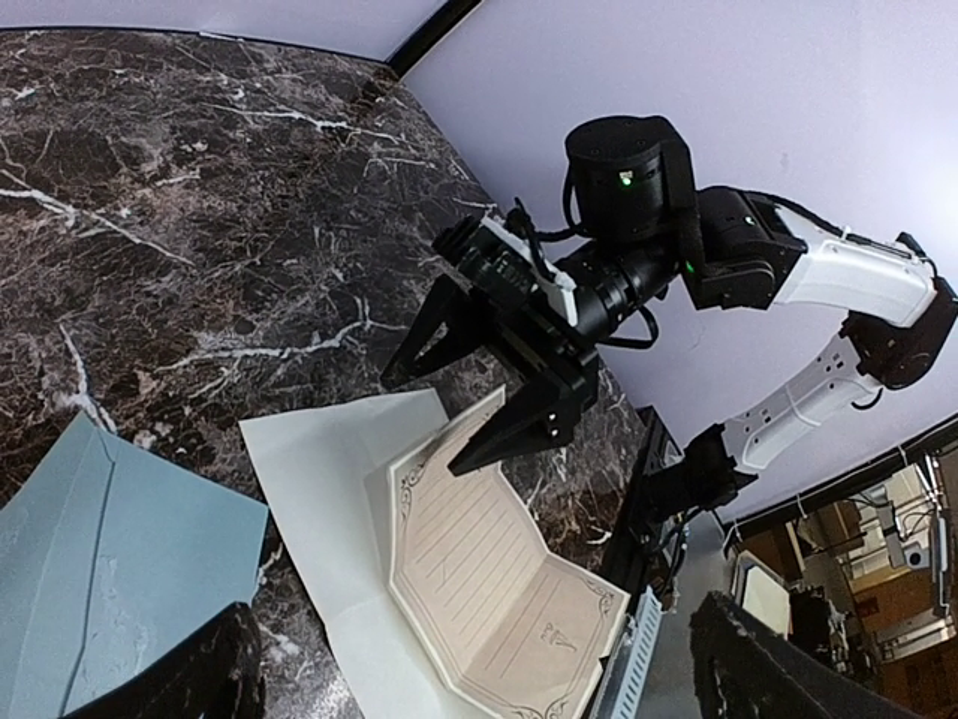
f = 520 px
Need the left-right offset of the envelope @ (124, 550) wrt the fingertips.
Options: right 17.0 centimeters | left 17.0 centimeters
left 17.0 centimeters
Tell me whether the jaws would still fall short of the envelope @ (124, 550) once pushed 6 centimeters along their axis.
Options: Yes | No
Yes
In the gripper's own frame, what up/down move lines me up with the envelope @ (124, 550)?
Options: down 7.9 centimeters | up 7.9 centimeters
down 7.9 centimeters
